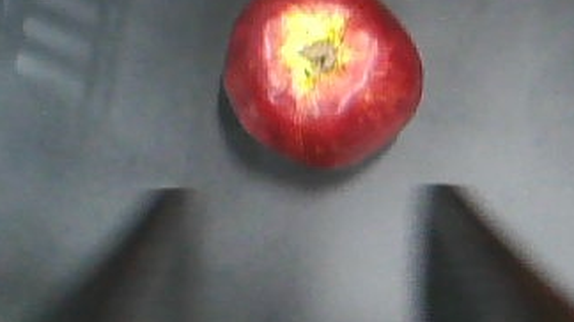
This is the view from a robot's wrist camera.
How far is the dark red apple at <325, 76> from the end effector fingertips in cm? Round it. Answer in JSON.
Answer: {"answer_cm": 18}
